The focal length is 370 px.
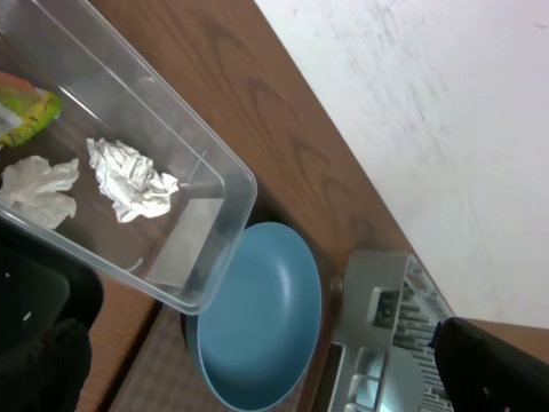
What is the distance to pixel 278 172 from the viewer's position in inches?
20.31

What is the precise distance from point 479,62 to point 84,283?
1.659ft

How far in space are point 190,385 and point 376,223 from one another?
48.6 cm

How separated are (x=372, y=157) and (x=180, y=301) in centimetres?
49.7

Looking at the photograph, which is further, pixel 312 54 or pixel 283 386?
pixel 312 54

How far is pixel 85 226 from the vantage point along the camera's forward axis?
0.30 meters

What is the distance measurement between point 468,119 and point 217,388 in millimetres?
487

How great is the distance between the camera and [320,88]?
58.4cm

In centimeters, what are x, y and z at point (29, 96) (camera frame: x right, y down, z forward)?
(-17.3, -7.7, 25.4)

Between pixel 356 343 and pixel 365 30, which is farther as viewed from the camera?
pixel 356 343

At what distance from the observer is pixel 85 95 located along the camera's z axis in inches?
11.72

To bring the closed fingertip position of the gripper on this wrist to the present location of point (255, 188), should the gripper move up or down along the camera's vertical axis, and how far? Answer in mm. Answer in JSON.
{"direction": "up", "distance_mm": 50}

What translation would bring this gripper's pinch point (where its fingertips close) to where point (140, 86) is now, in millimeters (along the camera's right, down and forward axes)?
(-95, -123, 177)

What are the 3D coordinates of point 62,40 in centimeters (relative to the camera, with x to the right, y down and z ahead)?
(-15.0, -11.6, 25.4)

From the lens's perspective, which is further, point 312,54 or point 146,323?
point 312,54

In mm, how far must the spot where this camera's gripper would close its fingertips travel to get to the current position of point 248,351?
379

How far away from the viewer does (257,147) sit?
48.7 centimetres

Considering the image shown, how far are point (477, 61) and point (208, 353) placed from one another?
47.2 centimetres

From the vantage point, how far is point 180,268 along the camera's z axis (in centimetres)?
32.5

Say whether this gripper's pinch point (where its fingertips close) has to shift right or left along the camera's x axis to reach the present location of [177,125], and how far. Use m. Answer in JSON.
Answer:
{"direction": "left", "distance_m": 0.074}

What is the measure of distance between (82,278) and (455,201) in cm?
64.0

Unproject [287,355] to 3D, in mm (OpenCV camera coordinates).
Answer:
(16, 188, 468)

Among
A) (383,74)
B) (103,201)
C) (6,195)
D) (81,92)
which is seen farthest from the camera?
(383,74)

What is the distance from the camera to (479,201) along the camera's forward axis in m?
0.68

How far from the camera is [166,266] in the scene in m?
0.34

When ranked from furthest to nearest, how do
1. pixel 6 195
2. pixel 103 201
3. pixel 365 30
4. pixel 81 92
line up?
pixel 365 30 > pixel 103 201 > pixel 81 92 > pixel 6 195

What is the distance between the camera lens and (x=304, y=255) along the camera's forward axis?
0.48 metres
